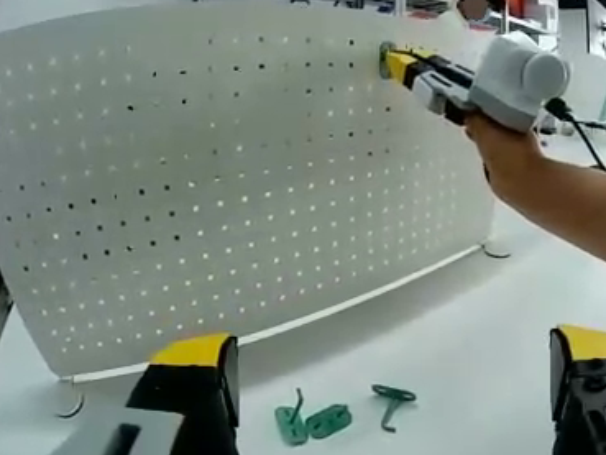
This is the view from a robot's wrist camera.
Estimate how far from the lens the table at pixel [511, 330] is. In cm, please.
around 36.3 centimeters
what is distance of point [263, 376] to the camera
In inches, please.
around 14.2 inches
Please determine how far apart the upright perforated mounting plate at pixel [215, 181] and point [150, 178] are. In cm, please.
around 6.7 centimeters
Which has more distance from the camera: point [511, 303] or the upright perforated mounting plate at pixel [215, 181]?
point [511, 303]
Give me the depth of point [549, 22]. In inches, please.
around 127.3 inches
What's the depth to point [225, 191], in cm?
around 34.1 centimeters
